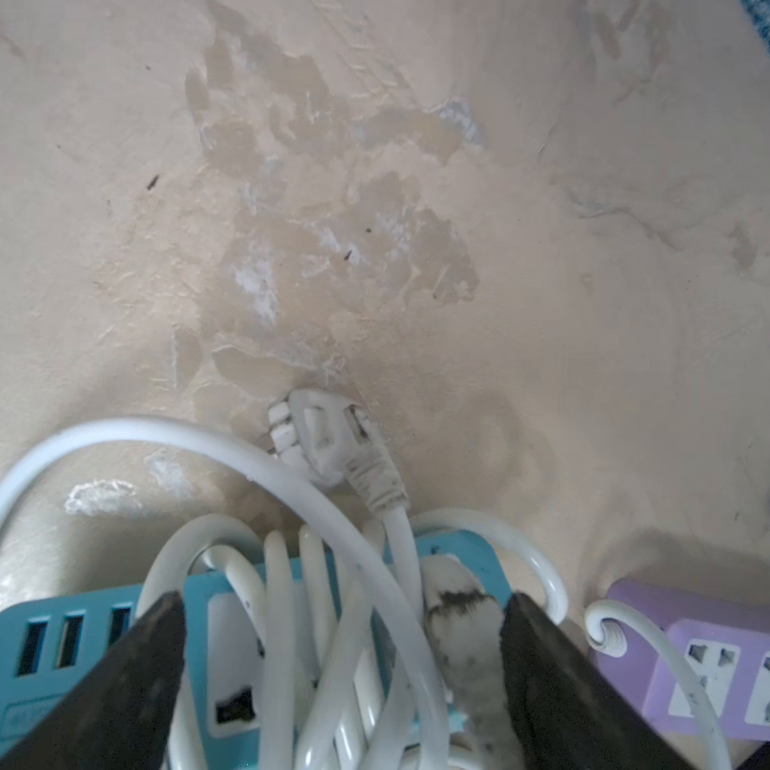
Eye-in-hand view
Input: Compared with the spot now at the image centre, does the purple power strip slip out of the picture earlier or later when the camera turns left?
Output: earlier
Input: With the picture turned half a revolution, where would the purple power strip lie relative to the gripper, right or left?
Output: left
